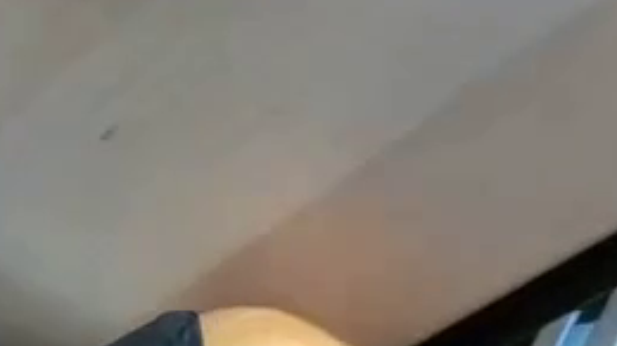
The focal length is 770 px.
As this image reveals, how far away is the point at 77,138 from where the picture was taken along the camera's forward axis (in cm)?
12.2

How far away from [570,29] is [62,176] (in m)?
0.082

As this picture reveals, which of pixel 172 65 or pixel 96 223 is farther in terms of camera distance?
pixel 96 223

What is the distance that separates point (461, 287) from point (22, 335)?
8.8 centimetres

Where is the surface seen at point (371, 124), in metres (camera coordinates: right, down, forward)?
(0.010, -0.007, 0.121)

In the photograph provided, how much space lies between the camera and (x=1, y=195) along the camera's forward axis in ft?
0.425

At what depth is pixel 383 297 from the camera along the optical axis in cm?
15.1

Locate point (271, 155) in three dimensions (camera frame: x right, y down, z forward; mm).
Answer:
(-6, -3, 125)

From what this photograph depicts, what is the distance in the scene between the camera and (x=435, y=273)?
0.480ft

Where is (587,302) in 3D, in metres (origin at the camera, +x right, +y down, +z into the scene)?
(0.056, 0.026, 0.151)

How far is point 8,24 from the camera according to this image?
4.27 inches

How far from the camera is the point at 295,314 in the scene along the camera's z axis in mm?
154

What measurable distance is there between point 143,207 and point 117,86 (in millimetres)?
25

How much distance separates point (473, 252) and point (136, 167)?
63mm

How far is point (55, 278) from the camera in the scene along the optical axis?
144mm

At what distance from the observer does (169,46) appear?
111 millimetres

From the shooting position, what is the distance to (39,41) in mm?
110

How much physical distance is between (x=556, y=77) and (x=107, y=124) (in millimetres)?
69
